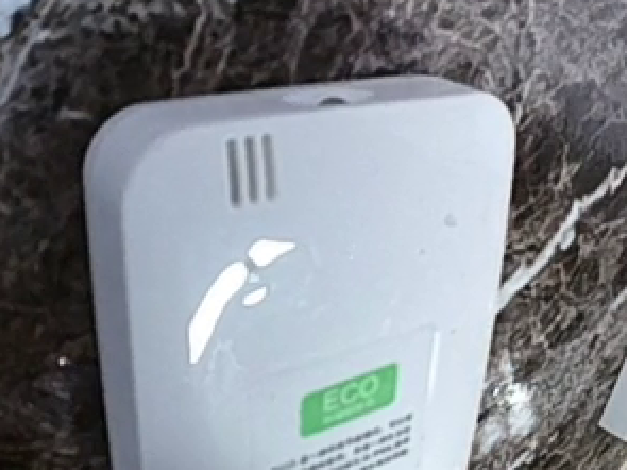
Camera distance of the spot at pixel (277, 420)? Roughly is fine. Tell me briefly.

Estimated at 87 mm.

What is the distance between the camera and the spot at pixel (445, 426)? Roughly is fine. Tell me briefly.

About 106 mm.

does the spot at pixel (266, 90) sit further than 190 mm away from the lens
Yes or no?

no

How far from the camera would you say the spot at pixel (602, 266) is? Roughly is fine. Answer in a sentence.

It's roughly 149 mm from the lens.

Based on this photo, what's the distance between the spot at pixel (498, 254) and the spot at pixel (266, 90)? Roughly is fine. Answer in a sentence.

It's about 40 mm.

